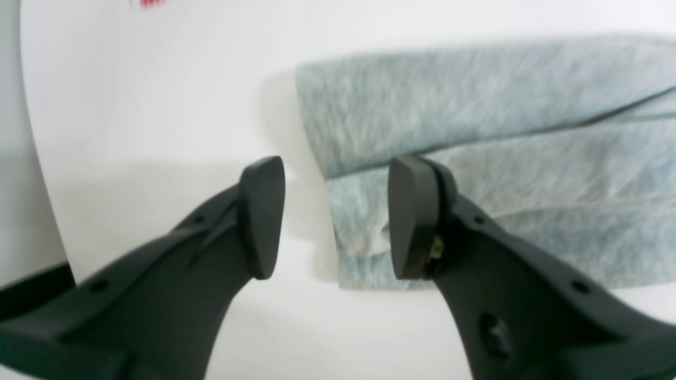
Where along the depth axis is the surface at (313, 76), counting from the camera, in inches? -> 7.7in
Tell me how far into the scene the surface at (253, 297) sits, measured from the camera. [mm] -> 241mm
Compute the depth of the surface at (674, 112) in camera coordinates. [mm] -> 153mm
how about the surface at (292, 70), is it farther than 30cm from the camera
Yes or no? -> no
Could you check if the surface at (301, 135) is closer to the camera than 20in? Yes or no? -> yes
